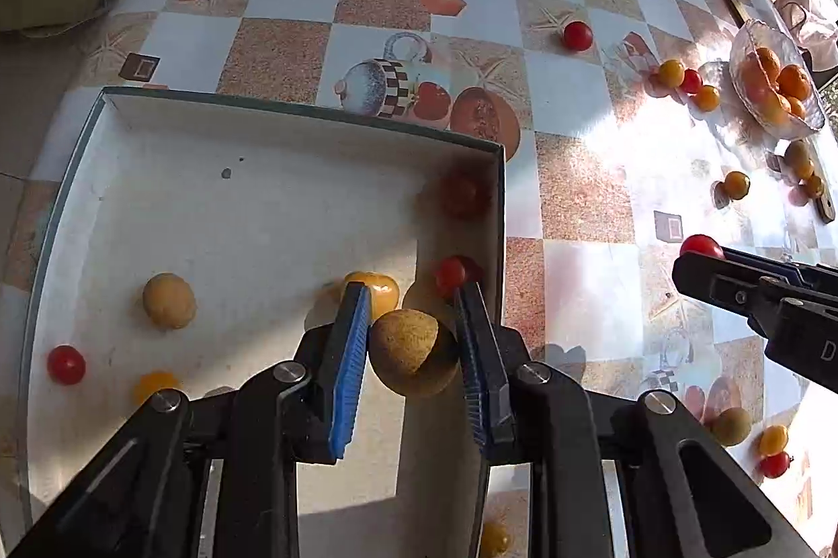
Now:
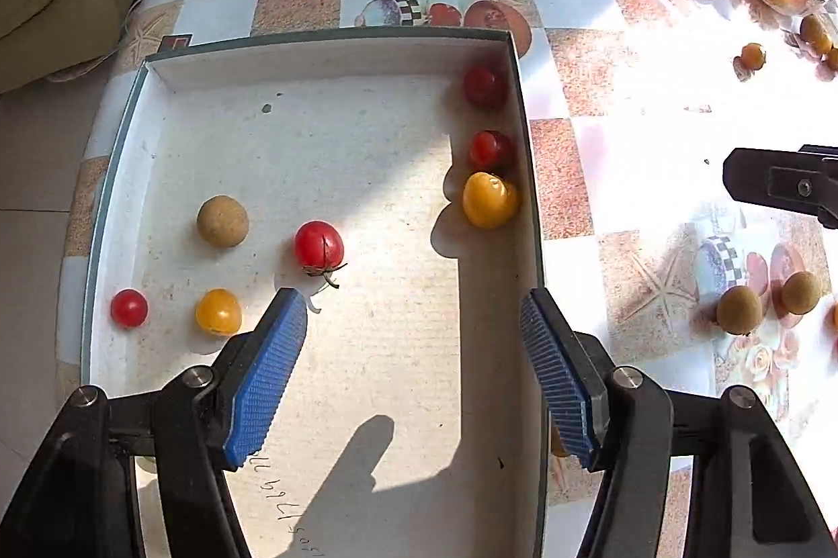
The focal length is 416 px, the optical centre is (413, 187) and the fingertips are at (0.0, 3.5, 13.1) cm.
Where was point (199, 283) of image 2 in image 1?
[140, 356]
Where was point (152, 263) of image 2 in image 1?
[92, 319]
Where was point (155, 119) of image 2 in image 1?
[108, 157]
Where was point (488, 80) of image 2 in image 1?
[468, 193]
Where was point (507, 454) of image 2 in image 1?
[434, 551]
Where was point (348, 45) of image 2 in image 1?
[320, 125]
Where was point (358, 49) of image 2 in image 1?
[331, 130]
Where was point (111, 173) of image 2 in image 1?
[57, 211]
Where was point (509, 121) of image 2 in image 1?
[482, 240]
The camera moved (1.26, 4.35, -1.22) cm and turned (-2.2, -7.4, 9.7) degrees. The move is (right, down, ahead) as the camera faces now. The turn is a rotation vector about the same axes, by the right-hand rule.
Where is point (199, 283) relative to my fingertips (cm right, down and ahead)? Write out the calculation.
Match in image 1: (140, 356)
Lens distortion: too large to triangulate
Depth ~ 18.5 cm
Right of the camera ~ -10.7 cm
Down from the camera ~ 4.8 cm
From the fingertips = (right, down, depth) - fingertips = (-10.7, 4.8, 18.5) - (0.0, 3.5, 13.1) = (-10.7, 1.3, 5.4) cm
Between the fingers? no
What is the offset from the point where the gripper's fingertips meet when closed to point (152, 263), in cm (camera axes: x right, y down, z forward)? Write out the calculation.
Match in image 1: (92, 319)
Lens distortion: too large to triangulate
Depth ~ 18.9 cm
Right of the camera ~ -14.0 cm
Down from the camera ~ 4.1 cm
From the fingertips = (right, down, depth) - fingertips = (-14.0, 4.1, 18.9) - (0.0, 3.5, 13.1) = (-14.0, 0.6, 5.8) cm
Between the fingers? no
